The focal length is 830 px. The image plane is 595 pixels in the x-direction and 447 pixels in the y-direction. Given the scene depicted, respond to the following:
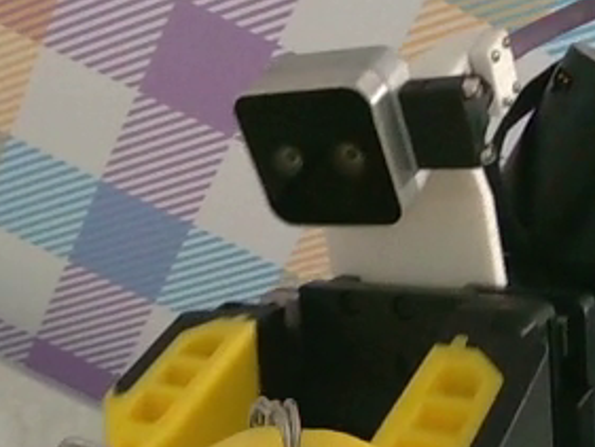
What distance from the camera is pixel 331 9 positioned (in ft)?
2.097

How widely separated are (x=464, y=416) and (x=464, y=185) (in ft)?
0.217

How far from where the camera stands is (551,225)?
0.866 ft

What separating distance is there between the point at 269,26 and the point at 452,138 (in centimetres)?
46.9

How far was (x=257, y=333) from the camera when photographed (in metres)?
0.219

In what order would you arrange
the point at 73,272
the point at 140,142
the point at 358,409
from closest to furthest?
the point at 358,409
the point at 140,142
the point at 73,272

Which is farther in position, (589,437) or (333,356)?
(333,356)

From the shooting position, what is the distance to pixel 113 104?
688mm

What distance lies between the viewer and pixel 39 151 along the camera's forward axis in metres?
0.712

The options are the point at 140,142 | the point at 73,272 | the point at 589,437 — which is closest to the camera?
the point at 589,437

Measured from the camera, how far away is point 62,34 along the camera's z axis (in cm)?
66.9

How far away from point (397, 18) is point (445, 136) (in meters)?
0.456

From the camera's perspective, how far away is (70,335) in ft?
2.557

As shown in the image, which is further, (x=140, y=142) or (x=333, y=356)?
(x=140, y=142)

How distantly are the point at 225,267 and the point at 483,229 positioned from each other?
1.736 ft

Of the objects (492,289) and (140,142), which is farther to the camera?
(140,142)

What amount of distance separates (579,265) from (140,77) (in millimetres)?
486

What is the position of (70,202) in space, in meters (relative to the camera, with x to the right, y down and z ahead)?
(-0.198, -0.019, 0.727)

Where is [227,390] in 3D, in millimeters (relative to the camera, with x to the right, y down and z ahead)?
(-17, 41, 207)

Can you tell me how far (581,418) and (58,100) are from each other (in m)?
0.576

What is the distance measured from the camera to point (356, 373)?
227mm

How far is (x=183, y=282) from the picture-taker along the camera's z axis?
745mm

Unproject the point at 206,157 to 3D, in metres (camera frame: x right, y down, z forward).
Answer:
(-0.076, -0.056, 0.697)
